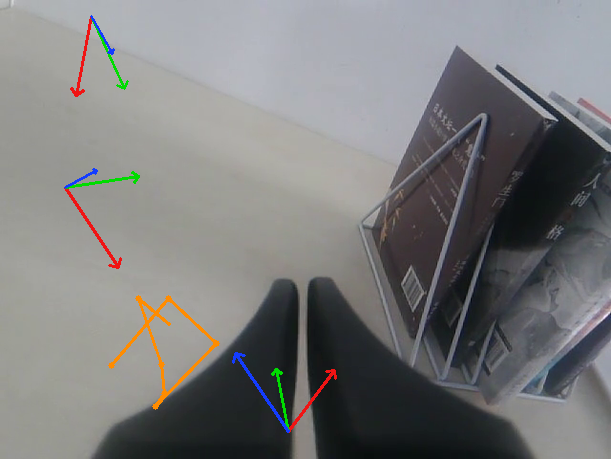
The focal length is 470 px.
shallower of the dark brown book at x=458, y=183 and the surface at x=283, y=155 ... dark brown book at x=458, y=183
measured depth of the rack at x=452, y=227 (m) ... 0.370
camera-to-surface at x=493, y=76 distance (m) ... 0.361
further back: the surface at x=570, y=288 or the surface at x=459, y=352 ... surface at x=459, y=352
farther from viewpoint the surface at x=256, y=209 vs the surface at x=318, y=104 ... surface at x=318, y=104
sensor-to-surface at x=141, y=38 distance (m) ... 0.667
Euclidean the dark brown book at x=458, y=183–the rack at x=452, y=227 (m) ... 0.036
